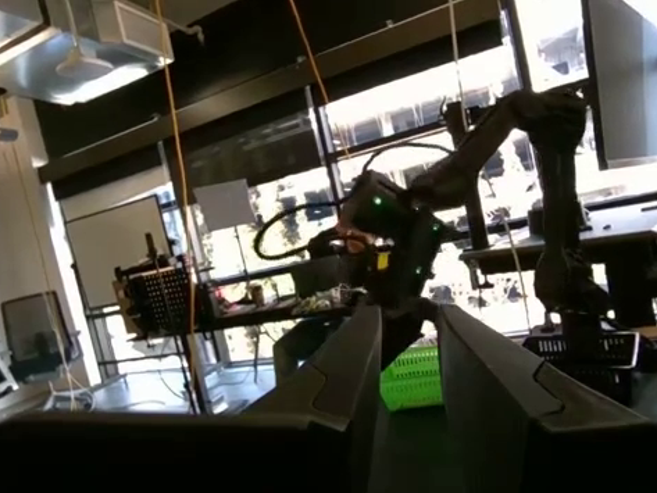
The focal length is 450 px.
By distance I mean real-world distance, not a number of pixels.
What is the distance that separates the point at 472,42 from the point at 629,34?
2224 mm

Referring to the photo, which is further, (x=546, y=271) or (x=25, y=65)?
(x=25, y=65)

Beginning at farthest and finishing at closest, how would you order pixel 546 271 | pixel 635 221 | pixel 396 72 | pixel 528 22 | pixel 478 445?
1. pixel 396 72
2. pixel 528 22
3. pixel 635 221
4. pixel 546 271
5. pixel 478 445

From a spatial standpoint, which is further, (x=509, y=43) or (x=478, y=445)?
(x=509, y=43)

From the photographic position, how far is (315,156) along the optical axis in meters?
3.52

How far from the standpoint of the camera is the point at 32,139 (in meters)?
4.20

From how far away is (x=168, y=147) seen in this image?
12.610 ft

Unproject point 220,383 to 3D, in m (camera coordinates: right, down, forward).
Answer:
(-0.868, 1.110, 3.660)

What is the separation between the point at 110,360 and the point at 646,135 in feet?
13.53

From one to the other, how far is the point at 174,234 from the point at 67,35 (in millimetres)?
1584

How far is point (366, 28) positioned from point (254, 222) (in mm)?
1634

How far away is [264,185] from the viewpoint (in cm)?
368.3

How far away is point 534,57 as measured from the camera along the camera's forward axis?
282.6 centimetres

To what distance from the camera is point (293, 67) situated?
3.37 metres

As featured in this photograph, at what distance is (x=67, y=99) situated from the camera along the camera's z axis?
3.75m

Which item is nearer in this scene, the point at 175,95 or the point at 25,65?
the point at 25,65

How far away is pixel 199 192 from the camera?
359.0 centimetres

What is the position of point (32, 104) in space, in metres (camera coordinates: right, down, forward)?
(-2.679, -1.285, 4.225)

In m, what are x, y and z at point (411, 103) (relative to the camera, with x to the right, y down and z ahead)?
(0.607, -1.035, 3.233)

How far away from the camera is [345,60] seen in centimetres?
323.2

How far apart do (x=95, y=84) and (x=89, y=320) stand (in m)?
1.96

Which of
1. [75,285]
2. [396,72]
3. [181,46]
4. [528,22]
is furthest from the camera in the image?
[75,285]
